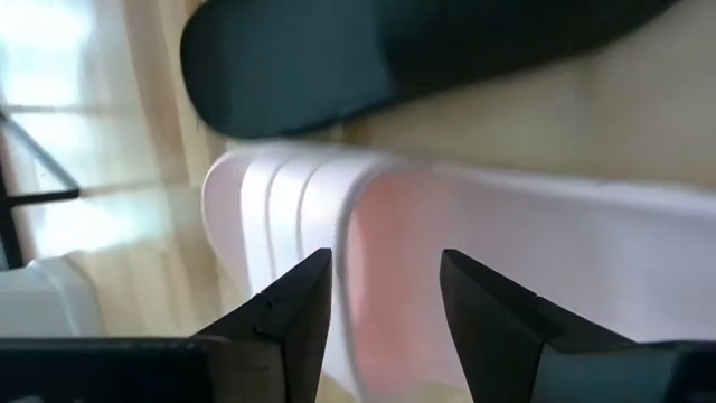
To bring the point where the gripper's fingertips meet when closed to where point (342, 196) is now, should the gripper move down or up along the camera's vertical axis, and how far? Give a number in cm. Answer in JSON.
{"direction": "up", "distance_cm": 2.2}

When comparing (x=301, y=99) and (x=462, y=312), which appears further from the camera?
(x=301, y=99)

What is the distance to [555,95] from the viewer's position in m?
0.14

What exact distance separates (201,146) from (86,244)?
0.21 metres

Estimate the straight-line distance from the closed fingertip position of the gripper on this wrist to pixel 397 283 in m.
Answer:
0.06

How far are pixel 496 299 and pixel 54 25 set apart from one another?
0.43 meters

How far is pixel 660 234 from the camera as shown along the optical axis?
0.11 meters

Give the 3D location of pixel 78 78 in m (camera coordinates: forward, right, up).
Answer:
(0.314, -0.247, 0.110)

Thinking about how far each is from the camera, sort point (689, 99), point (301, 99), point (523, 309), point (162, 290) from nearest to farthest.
1. point (523, 309)
2. point (689, 99)
3. point (301, 99)
4. point (162, 290)

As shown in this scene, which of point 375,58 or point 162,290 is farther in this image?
point 162,290

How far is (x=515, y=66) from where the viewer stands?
4.99 inches

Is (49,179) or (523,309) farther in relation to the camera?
(49,179)

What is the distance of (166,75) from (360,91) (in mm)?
178

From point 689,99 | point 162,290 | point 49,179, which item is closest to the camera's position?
point 689,99

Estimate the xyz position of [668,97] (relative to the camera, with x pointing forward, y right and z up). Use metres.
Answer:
(0.120, 0.103, 0.036)

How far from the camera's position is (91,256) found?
14.06 inches

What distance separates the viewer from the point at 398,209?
0.16 meters

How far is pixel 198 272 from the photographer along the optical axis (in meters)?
0.27

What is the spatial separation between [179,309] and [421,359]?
0.22m

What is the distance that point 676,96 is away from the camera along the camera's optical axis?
0.12 meters

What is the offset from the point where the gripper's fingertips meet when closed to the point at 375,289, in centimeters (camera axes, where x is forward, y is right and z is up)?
(5.7, -0.3, -2.0)

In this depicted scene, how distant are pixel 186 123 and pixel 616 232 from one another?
0.831 feet

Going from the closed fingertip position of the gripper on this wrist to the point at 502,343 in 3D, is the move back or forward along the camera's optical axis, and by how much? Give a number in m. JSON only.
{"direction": "back", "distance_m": 0.039}

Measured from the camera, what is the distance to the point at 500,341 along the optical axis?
0.07 metres

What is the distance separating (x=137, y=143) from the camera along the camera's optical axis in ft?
0.94

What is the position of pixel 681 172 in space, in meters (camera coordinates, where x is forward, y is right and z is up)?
(0.122, 0.109, 0.011)

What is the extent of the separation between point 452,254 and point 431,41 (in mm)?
78
